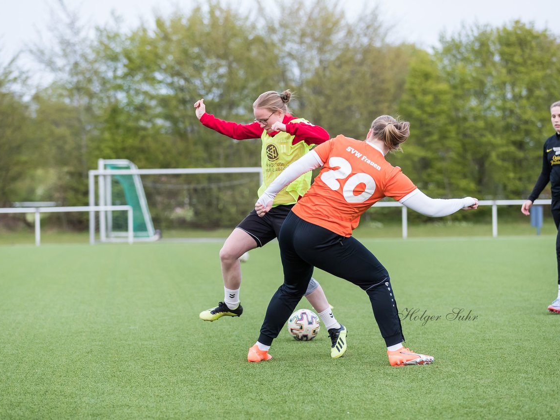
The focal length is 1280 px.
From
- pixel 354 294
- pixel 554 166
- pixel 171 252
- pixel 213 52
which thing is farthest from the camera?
pixel 213 52

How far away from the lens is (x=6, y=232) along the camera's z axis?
46455 millimetres

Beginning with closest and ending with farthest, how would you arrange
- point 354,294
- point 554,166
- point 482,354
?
point 482,354 → point 554,166 → point 354,294

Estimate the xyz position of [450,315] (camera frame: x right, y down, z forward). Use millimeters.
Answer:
(1547, 956, 11635)

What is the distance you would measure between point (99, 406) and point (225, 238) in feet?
114

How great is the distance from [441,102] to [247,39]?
8.33 m

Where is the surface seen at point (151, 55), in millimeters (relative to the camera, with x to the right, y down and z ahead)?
(-4970, -5965, 49493)

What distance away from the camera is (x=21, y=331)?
1063 centimetres

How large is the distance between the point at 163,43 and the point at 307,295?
4132cm

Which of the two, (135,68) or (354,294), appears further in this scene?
(135,68)

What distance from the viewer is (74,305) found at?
1351cm

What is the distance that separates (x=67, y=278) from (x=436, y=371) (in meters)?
11.9

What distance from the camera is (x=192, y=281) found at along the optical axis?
1778 centimetres

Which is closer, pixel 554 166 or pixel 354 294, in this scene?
pixel 554 166

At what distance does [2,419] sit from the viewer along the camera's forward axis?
19.4 feet

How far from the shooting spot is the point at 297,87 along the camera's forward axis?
4909cm

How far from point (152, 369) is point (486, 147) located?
145ft

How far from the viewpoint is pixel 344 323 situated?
11102mm

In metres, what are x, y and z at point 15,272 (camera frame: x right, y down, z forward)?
(-4.22, 1.00, 20.53)

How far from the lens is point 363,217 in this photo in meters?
47.4

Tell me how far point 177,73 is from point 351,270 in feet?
138

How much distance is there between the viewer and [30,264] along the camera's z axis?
23.3 m

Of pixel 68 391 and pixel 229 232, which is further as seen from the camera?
pixel 229 232
